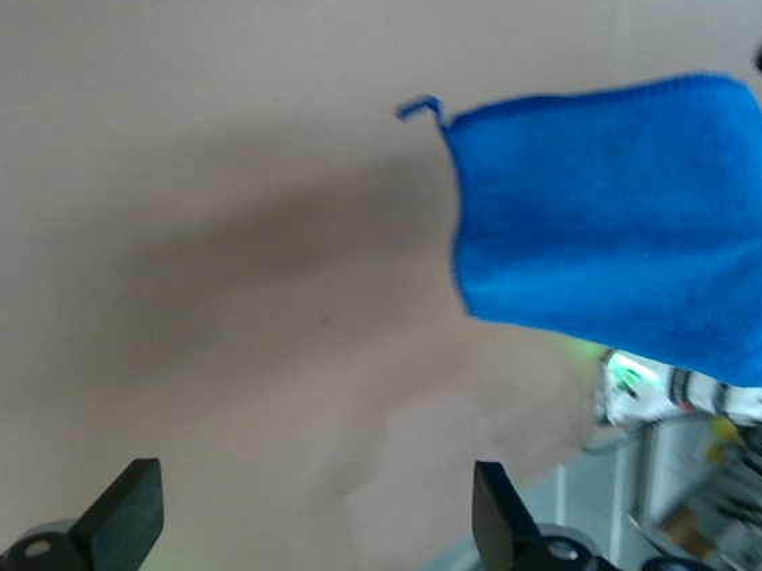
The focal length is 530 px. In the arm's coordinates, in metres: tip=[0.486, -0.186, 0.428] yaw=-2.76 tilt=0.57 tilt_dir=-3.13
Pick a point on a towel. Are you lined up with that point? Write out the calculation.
Towel: at (620, 226)
Going straight down, the gripper lands at: (116, 255)
Gap right in the image ≈ 0.225 m
Gap up in the image ≈ 0.055 m
Image right, in the arm's axes = (cos(yaw), sin(yaw)) = (cos(-2.76), sin(-2.76)) = (-0.928, -0.372)
Image up, in the arm's axes = (-sin(yaw), cos(yaw)) = (0.372, -0.928)
Move = gap right · image right + gap up · image up = 0.225 · (-0.928, -0.372) + 0.055 · (0.372, -0.928) = (-0.188, -0.135) m
Goal = tip + move = (0.486, -0.186) + (-0.188, -0.135) = (0.298, -0.321) m
Distance to move = √((-0.188)² + (-0.135)²) = 0.231 m
Lined up (within 0.02 m)? 0.231 ≥ 0.02, so no
